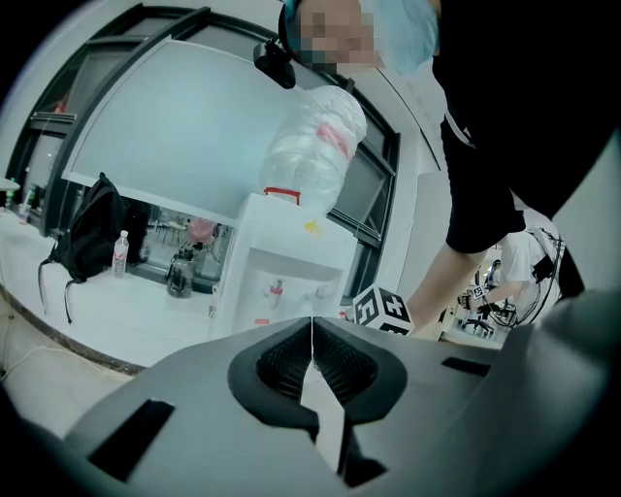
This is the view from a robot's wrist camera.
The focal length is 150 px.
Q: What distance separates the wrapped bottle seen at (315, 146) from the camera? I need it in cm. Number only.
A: 35.7
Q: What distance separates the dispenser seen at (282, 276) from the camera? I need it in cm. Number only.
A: 35.0
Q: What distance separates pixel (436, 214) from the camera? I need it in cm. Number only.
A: 109.2
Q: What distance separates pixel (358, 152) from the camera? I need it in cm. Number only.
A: 130.0
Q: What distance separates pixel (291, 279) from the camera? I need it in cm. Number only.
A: 36.5
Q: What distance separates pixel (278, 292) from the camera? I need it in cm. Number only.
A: 30.2
